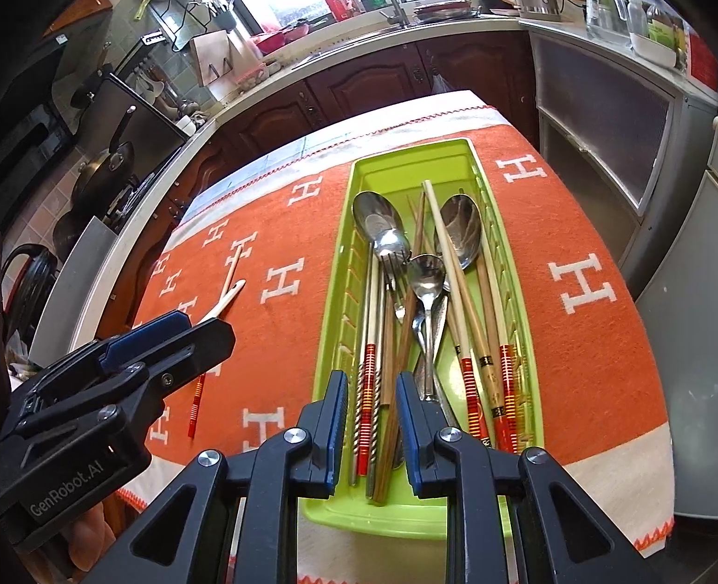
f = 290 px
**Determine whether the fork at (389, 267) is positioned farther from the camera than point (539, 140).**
no

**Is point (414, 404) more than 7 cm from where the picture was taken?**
yes

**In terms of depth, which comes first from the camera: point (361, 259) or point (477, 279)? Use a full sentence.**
The nearer to the camera, of point (361, 259) and point (477, 279), is point (477, 279).

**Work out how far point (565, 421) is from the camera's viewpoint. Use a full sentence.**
From where the picture was taken, point (565, 421) is about 12.4 cm away.

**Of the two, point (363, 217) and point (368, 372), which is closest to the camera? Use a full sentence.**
Of point (363, 217) and point (368, 372), the shallower in depth is point (368, 372).

